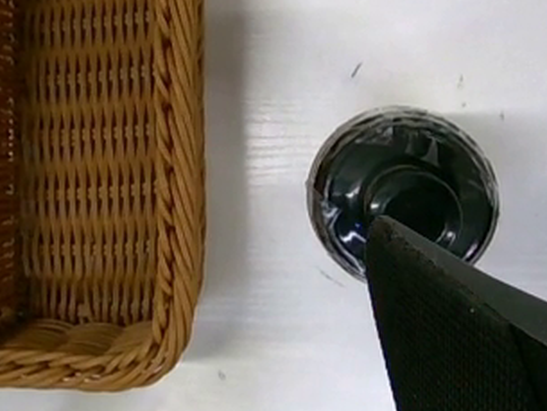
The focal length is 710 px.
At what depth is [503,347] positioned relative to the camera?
0.295 ft

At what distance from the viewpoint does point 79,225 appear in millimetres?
347

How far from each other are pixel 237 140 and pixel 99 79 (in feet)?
0.249

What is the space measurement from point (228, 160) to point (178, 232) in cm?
6.9

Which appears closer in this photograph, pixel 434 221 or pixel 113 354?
pixel 434 221

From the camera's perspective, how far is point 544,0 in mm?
321

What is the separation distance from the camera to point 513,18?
1.060 feet

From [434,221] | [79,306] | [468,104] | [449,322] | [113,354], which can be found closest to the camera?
[449,322]

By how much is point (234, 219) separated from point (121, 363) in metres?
0.090

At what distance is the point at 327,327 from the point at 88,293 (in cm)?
11.8

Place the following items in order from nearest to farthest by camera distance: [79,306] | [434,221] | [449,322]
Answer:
1. [449,322]
2. [434,221]
3. [79,306]

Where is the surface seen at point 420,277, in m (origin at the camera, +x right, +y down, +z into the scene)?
(0.023, 0.011, 0.118)

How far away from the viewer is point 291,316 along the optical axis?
347mm

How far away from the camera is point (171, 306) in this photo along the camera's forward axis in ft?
0.957

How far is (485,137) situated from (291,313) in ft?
0.396

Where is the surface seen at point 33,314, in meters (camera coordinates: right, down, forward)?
(-0.122, 0.056, 0.352)

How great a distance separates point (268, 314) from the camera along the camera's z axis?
348 millimetres

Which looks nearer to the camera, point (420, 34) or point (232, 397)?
point (420, 34)

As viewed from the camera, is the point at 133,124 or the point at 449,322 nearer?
the point at 449,322

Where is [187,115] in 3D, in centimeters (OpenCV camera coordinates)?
(-3.5, -3.6, 28.3)

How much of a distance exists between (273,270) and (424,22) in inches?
5.34

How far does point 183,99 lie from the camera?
282 mm

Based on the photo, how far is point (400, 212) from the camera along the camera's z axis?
0.203 m
